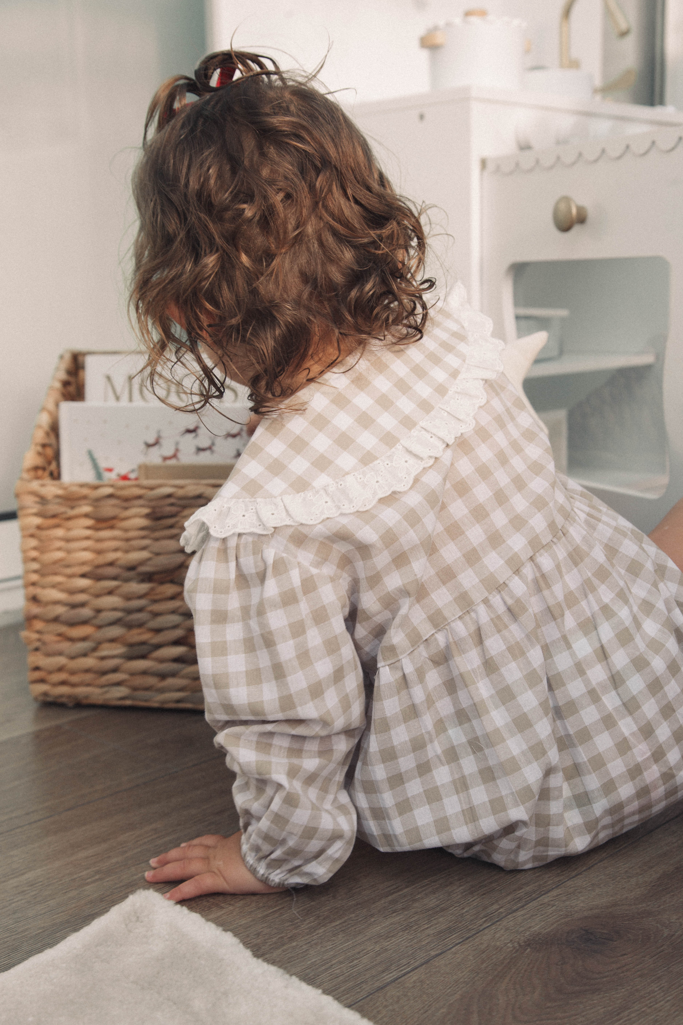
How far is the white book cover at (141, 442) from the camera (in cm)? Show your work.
Opposite edges: (59, 441), (248, 441)
Real size ≈ 23.3 cm
Size in the image = 248 − 59 = 189 px
Focal length ≈ 900 px
Distance = focal length × real size ÷ size in the image = 900 × 23.3 ÷ 189 = 111.0 cm
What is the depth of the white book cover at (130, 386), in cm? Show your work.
Opposite edges: (83, 386), (247, 391)
Real size ≈ 22.4 cm
Size in the image = √((247 − 83)² + (391 − 386)²) = 164 px
Distance = focal length × real size ÷ size in the image = 900 × 22.4 ÷ 164 = 122.9 cm
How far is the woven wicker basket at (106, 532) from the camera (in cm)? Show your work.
Opposite edges: (84, 352), (59, 702)
Real size ≈ 39.0 cm
Size in the image = √((84 − 59)² + (702 − 352)²) = 351 px
Distance = focal length × real size ÷ size in the image = 900 × 39.0 ÷ 351 = 100.0 cm
